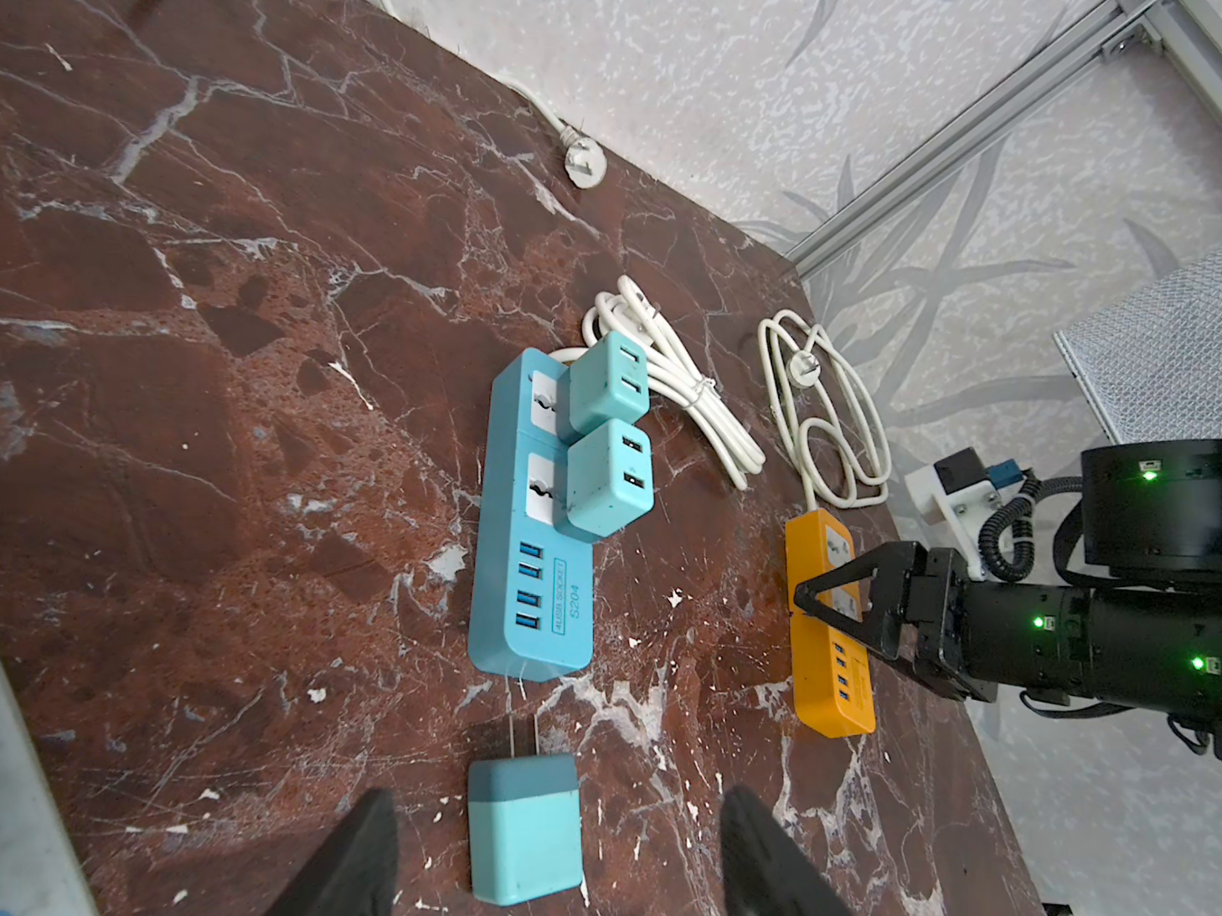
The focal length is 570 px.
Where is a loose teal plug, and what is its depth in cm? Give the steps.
Pixel: (525, 826)
Endpoints: (469, 834), (581, 827)
Apparent size = √((581 − 469)² + (834 − 827)²) = 112 px
Physical size ≈ 4.5 cm
Distance = focal length × physical size ÷ apparent size = 570 × 4.5 ÷ 112 = 22.9 cm
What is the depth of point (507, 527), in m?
0.260
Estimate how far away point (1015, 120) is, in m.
0.612
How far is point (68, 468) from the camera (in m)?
0.190
